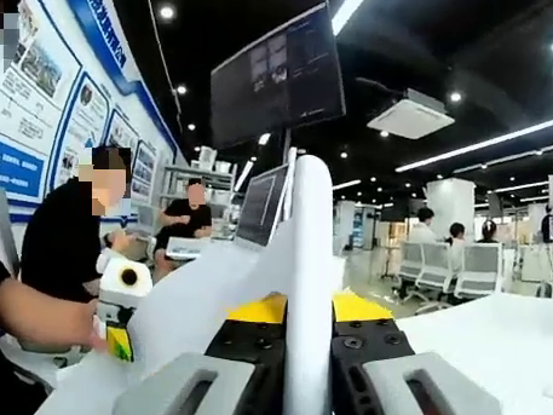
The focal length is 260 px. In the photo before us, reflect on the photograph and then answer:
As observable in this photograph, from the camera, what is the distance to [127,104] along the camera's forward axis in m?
2.437

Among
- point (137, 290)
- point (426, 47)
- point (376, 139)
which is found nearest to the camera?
point (137, 290)

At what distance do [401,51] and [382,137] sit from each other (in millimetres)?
2098

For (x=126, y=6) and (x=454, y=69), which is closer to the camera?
(x=126, y=6)

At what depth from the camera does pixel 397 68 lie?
235.3 centimetres

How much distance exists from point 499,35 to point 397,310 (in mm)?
3446

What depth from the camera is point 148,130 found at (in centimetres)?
337.6

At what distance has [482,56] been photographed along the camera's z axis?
5.506 feet

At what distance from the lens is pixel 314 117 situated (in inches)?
24.28

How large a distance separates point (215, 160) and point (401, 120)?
3705 millimetres

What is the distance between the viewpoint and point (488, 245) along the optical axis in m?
1.712

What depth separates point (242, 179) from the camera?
5679 millimetres

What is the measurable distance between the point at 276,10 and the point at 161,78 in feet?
6.534

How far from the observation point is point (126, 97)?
235.0cm

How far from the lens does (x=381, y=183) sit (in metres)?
5.297

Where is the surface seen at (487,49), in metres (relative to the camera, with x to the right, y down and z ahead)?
(2.135, -1.598, 1.548)

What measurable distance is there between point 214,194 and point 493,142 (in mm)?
5123

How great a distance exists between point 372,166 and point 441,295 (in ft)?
11.627

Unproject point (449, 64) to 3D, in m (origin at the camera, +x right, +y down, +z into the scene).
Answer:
(1.891, -1.560, 2.006)

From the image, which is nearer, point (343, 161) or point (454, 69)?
point (454, 69)

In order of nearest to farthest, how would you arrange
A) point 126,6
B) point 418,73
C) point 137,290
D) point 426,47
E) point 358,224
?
1. point 137,290
2. point 126,6
3. point 426,47
4. point 418,73
5. point 358,224

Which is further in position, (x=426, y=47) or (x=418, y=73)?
(x=418, y=73)

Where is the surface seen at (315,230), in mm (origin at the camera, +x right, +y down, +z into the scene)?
(15, 9, 99)
